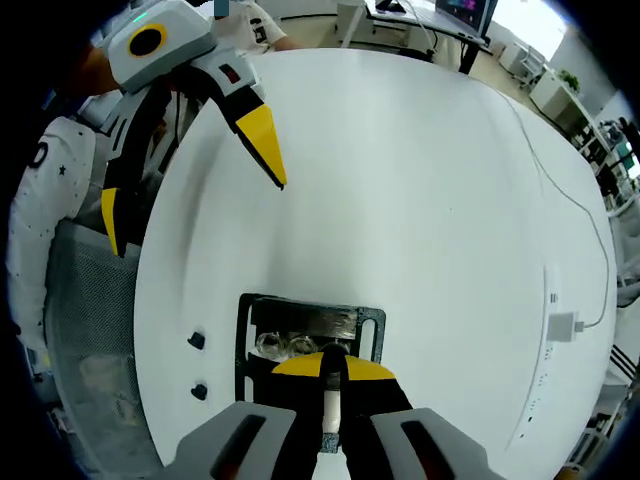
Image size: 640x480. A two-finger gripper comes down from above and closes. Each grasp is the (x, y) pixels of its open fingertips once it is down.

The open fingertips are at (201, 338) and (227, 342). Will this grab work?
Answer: No

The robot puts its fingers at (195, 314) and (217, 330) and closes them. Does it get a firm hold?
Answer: No

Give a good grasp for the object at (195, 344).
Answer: [[182, 334], [214, 345]]

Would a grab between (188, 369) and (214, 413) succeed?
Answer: Yes

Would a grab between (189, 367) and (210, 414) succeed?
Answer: Yes

